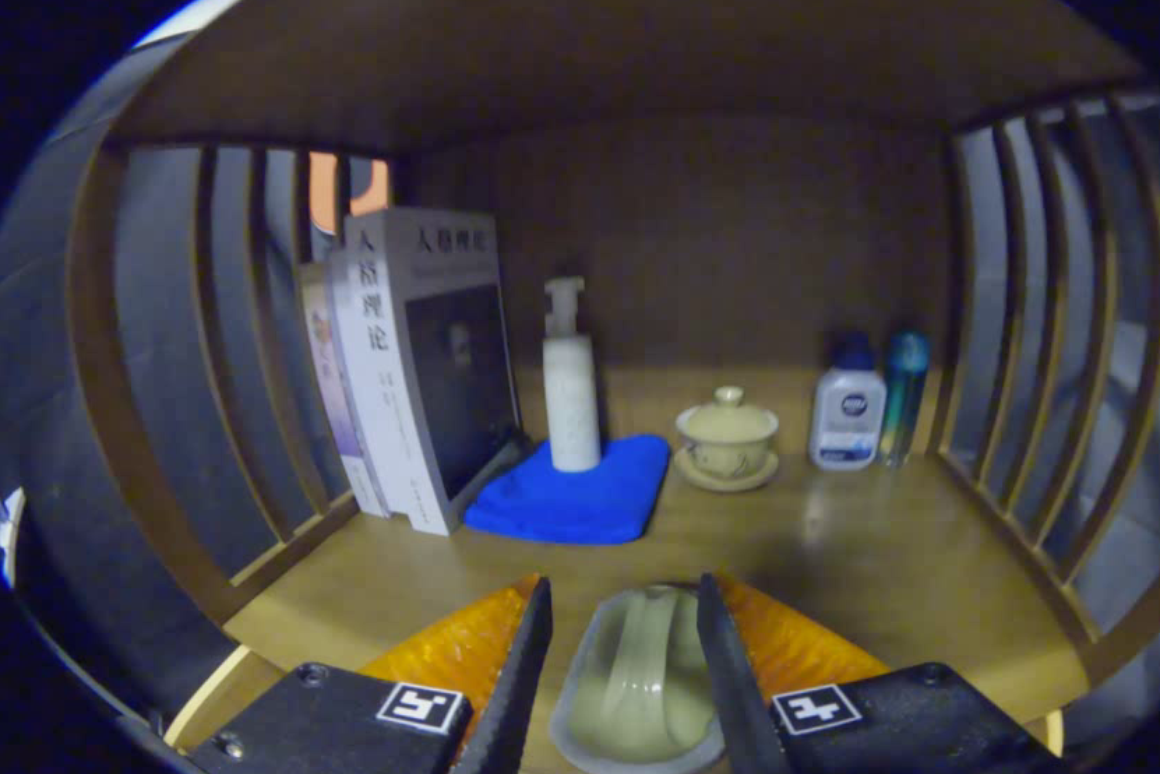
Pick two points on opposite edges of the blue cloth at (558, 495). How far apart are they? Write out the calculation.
Actual span ≈ 14.6 cm
Edges: (473, 502), (658, 487)
Apparent span = √((658 - 473)² + (502 - 487)²) = 186 px
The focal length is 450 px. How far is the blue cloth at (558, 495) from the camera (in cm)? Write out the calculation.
Depth = focal length × actual span / apparent span = 450 × 14.6 / 186 = 35.3 cm
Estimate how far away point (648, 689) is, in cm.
12.7
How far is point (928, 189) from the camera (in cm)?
30.5
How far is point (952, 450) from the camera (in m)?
0.356
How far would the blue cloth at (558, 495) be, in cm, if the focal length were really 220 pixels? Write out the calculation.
Depth = focal length × actual span / apparent span = 220 × 14.6 / 186 = 17.3 cm
